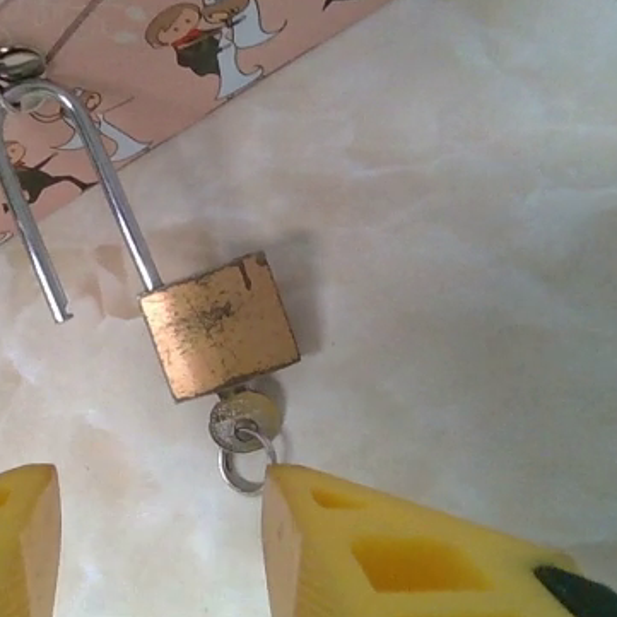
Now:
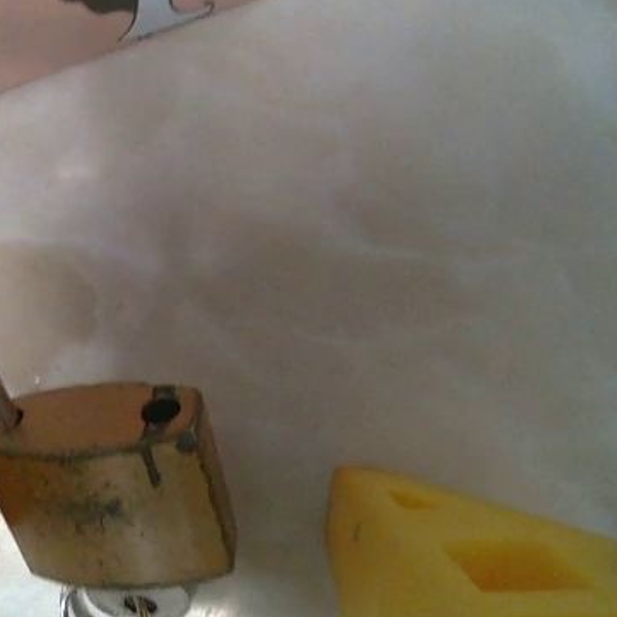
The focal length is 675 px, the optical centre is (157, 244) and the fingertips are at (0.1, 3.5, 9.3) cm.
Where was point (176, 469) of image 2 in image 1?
[258, 277]
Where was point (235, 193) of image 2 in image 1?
[290, 164]
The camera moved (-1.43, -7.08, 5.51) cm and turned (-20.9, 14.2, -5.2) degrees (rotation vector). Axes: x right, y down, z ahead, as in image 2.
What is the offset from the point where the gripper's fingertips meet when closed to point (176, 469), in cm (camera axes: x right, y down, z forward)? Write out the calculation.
In image 1: (258, 277)
Lens distortion: small
Without the rotation = (258, 277) rotated by (20.9, -14.2, 5.2) degrees = (97, 25)
Disparity in y = 25 - 469 = -444 px
Pixels from centre = 25 - 244 = -219 px
Depth = (focal length * move down - pixels from centre * move ahead) / disparity = (675 * (-7.08) - (-219) * 5.51) / (-444) = (-4779 - (-1206.69)) / (-444) = -3572.31 / (-444) = 8.0 cm
Right of the camera = (x - centre x) * depth / focal length = (176 - 157) * 8.0 / 675 = 0.2 cm
Down from the camera = (y - centre y) * depth / focal length = (469 - 244) * 8.0 / 675 = 2.7 cm
Offset = (right, down, depth) - fingertips = (0.2, 2.7, 8.0) - (0.1, 3.5, 9.3) = (0.1, -0.8, -1.3) cm
Would closing now pinch that exact spot? maybe
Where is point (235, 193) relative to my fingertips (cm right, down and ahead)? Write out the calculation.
In image 1: (290, 164)
Lens distortion: small
Without the rotation = (290, 164) rotated by (20.9, -14.2, 5.2) degrees = (144, -100)
Disparity in y = -100 - 193 = -293 px
Pixels from centre = -100 - 244 = -344 px
Depth = (focal length * move down - pixels from centre * move ahead) / disparity = (675 * (-7.08) - (-344) * 5.51) / (-293) = (-4779 - (-1895.44)) / (-293) = -2883.56 / (-293) = 9.8 cm
Right of the camera = (x - centre x) * depth / focal length = (235 - 157) * 9.8 / 675 = 1.1 cm
Down from the camera = (y - centre y) * depth / focal length = (193 - 244) * 9.8 / 675 = -0.7 cm
Offset = (right, down, depth) - fingertips = (1.1, -0.7, 9.8) - (0.1, 3.5, 9.3) = (1.0, -4.2, 0.5) cm
Would closing now pinch that exact spot? no
